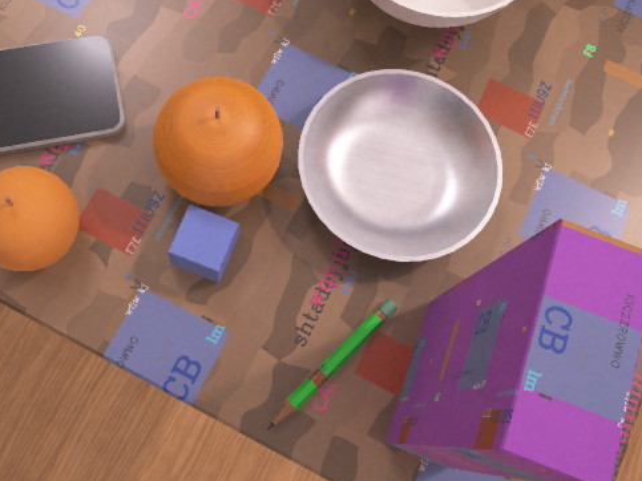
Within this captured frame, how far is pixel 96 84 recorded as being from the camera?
441mm

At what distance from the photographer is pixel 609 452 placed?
0.250 metres

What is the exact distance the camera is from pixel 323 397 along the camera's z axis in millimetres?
418

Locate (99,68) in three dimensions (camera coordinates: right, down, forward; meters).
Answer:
(-0.144, -0.112, 0.444)

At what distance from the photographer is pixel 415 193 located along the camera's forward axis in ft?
1.490

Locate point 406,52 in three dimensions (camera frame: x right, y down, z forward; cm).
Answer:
(5.8, -12.9, 48.5)

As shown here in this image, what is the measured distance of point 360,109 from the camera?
45.8 cm

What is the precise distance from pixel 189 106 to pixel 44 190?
3.62 inches

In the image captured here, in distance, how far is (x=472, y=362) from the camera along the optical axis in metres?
0.311

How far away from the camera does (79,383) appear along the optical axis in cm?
104.1

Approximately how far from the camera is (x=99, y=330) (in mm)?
410

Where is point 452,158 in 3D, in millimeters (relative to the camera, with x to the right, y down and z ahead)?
(84, -53, 461)

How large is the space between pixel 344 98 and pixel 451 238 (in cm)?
11.0

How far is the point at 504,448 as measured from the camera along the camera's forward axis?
246 mm
